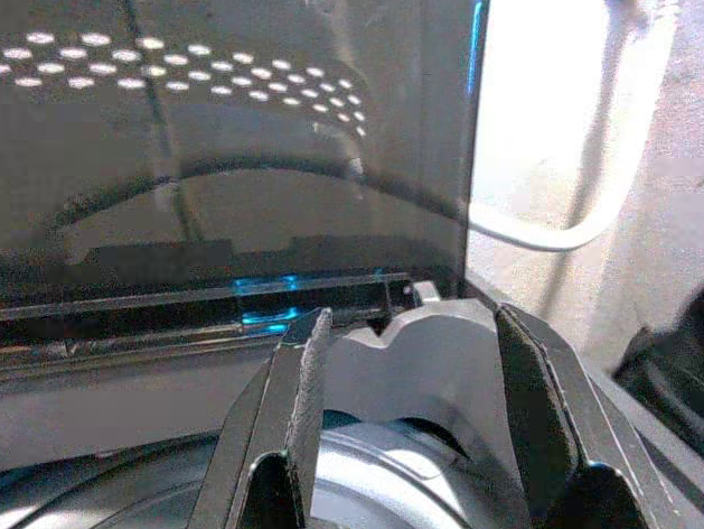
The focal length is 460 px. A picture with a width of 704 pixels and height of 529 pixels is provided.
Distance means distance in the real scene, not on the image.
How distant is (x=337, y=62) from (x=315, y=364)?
24.0 cm

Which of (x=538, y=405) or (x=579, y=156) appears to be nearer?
(x=538, y=405)

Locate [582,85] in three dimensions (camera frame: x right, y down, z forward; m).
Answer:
(0.281, -0.218, 0.546)

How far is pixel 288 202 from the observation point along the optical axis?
0.997ft

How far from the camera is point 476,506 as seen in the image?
1.063 ft

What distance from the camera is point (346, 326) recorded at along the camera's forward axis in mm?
323

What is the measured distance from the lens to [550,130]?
1.830 ft

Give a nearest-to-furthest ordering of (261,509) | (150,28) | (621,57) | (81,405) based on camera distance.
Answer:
1. (261,509)
2. (150,28)
3. (81,405)
4. (621,57)

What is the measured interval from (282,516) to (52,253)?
0.853ft

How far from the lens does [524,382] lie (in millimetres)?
87

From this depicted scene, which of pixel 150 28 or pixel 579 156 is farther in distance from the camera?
pixel 579 156

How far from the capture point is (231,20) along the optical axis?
0.828ft

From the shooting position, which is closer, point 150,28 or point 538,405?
point 538,405

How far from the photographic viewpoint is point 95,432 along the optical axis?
0.30 metres

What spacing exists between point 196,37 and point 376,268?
0.615 ft

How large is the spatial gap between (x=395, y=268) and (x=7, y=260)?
246 mm

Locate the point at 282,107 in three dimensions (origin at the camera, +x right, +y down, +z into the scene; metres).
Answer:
(-0.043, -0.097, 0.280)

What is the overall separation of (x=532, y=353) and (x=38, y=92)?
10.59 inches

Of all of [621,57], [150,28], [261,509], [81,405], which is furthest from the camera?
[621,57]

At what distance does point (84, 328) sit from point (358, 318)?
0.18 metres

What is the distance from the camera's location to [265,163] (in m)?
0.29

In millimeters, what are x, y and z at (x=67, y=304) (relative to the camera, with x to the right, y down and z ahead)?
(-174, 24, 276)

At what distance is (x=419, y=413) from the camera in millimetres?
344
